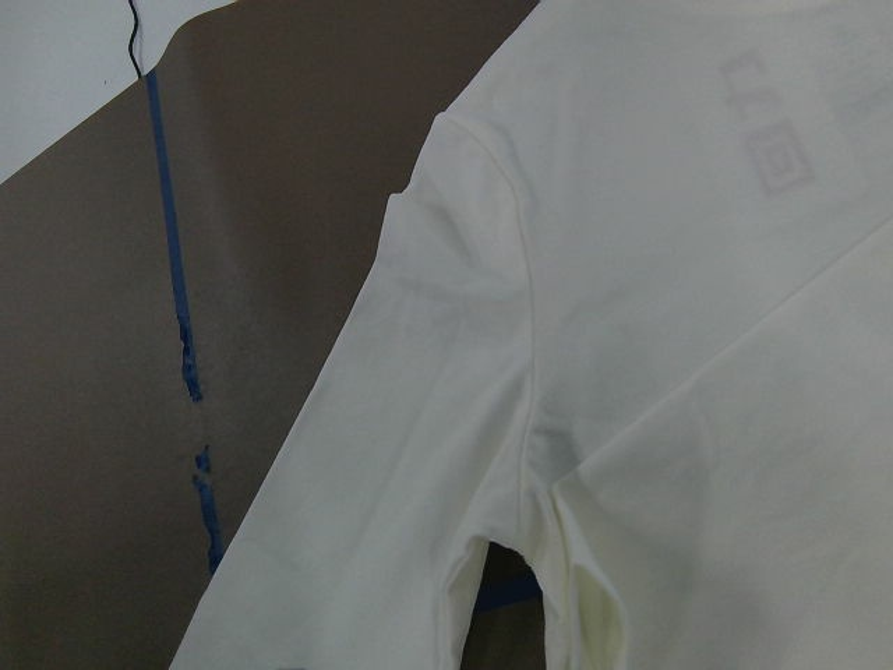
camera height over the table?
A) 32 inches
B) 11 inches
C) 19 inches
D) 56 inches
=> B
